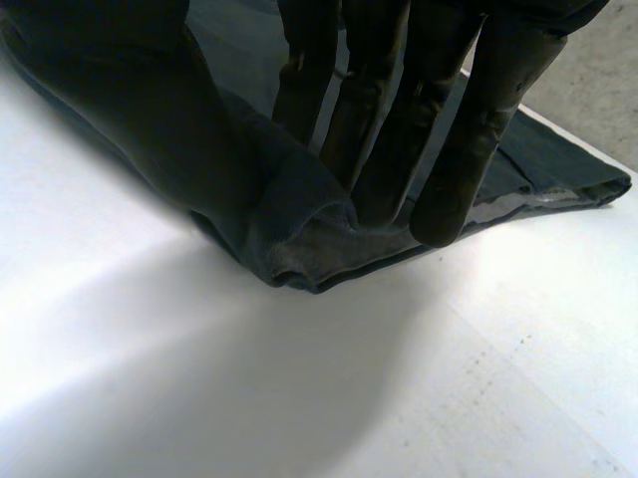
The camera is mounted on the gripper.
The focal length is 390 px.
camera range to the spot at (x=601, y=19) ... 52.1 centimetres
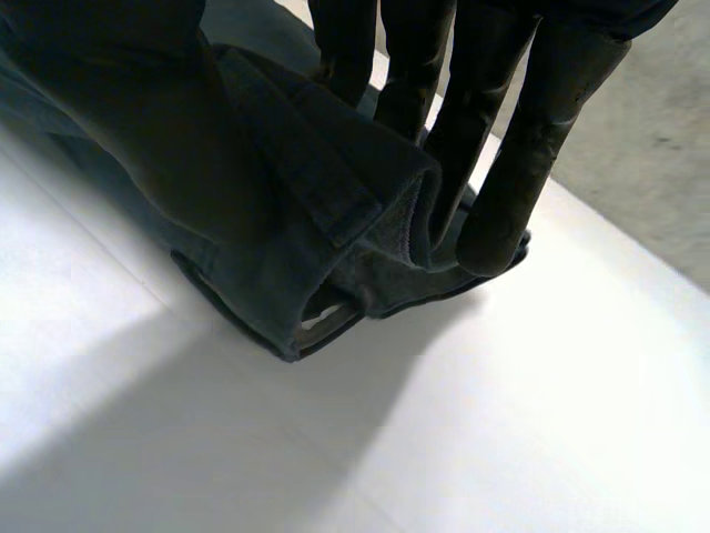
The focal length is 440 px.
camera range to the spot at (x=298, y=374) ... 16.5 centimetres
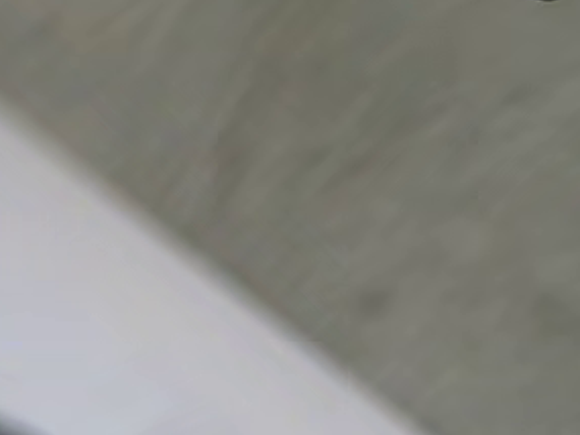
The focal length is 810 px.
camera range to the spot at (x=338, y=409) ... 69.1 centimetres
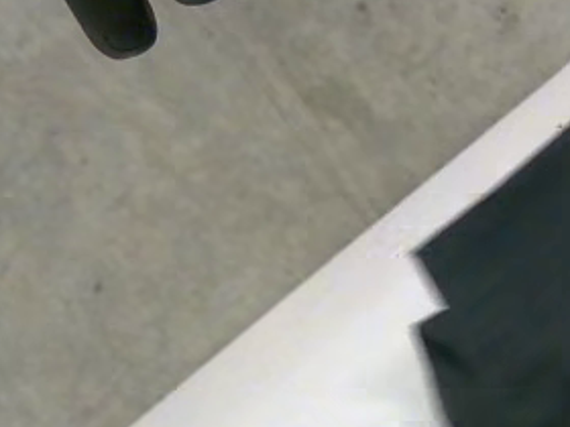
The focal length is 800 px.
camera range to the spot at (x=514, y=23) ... 71.1 centimetres
